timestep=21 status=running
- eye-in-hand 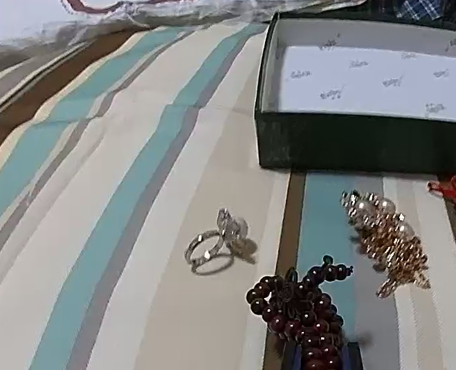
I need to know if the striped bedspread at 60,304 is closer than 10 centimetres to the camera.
No.

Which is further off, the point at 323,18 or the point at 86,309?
Given the point at 323,18 and the point at 86,309, the farther one from the lens is the point at 323,18.

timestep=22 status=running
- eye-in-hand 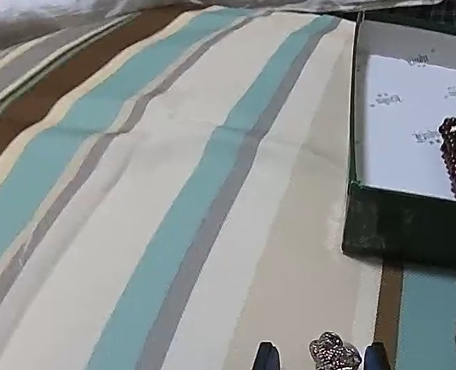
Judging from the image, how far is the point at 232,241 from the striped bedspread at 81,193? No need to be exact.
The Euclidean distance from the point at 232,241 to the striped bedspread at 81,193 measures 8 centimetres.

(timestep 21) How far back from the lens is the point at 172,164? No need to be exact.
The estimated depth of the point at 172,164 from the camera is 24 centimetres.

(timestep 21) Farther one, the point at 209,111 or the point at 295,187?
Comparing the point at 209,111 with the point at 295,187, the object at greater depth is the point at 209,111.

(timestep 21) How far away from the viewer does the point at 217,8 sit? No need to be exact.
The camera depth at the point at 217,8 is 62 centimetres.

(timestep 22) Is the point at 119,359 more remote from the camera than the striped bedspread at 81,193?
No.

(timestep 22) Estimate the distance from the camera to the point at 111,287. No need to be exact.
The point at 111,287 lies at roughly 15 centimetres from the camera.

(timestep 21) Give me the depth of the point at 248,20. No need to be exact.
The distance between the camera and the point at 248,20 comes out to 65 centimetres.

